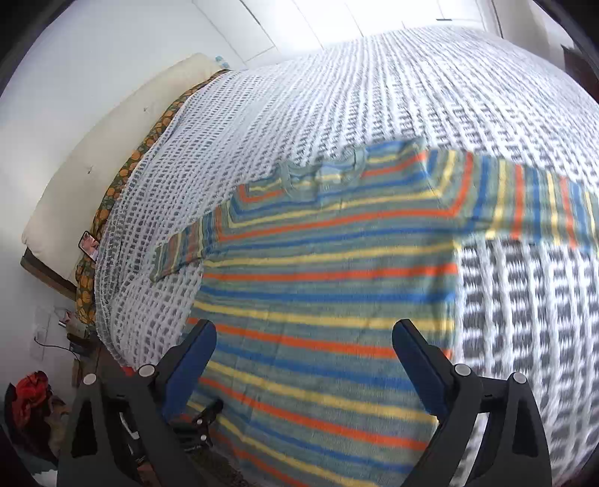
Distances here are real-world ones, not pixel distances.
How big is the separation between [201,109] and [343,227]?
109.6 cm

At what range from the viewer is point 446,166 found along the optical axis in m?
0.254

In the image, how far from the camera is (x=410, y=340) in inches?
3.45

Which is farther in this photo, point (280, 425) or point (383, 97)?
point (383, 97)

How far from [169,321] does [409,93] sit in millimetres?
687

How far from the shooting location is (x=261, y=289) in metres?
0.294

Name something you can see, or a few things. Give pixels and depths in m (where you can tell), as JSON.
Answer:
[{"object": "sweater", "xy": [330, 284], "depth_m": 0.251}, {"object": "cream headboard cushion", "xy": [97, 157]}, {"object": "phone", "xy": [90, 245]}]

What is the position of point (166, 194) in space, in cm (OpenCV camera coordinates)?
(-44.0, -20.4, 63.8)

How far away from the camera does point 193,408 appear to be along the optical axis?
23.4cm

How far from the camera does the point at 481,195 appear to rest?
20.8 cm

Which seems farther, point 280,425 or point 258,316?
point 258,316

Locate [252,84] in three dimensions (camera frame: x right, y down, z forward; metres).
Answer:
(-0.272, -0.940, 0.987)

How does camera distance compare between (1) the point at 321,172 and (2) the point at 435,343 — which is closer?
(2) the point at 435,343

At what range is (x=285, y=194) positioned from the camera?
0.381 metres

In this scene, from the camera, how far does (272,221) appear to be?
359 millimetres

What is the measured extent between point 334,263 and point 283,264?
70 mm

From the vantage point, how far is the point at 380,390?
0.547 ft

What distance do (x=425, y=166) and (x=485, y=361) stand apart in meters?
0.248
